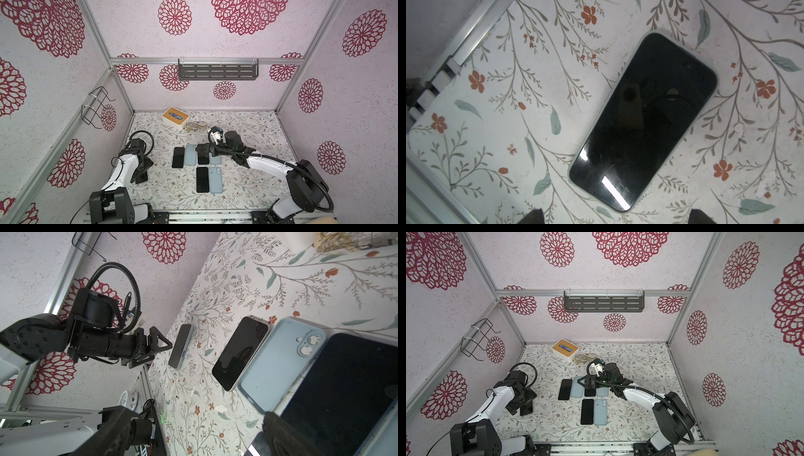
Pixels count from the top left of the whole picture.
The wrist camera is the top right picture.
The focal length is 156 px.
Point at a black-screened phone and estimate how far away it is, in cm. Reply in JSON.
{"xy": [644, 121], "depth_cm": 13.5}
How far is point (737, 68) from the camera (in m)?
0.130
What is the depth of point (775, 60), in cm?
12.7
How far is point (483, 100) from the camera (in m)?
0.153
